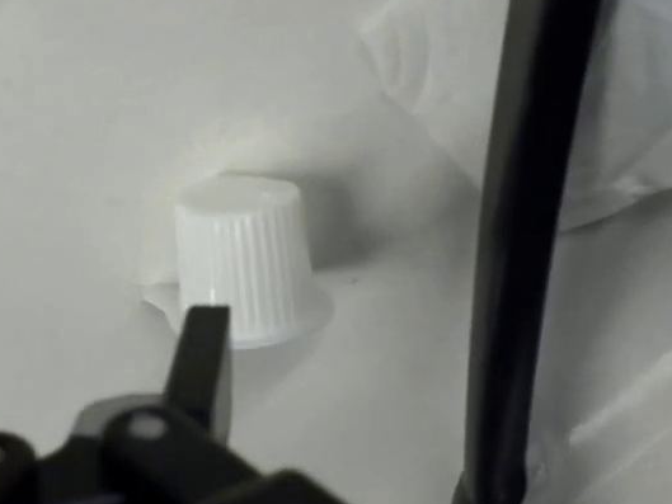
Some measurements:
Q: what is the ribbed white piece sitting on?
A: It's sitting on a plain whitish surface.
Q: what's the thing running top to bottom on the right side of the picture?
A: It's a long, straight black bar, slightly tilted.
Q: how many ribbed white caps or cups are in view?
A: Just one.
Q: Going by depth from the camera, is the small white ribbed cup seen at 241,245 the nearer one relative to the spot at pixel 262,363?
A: yes
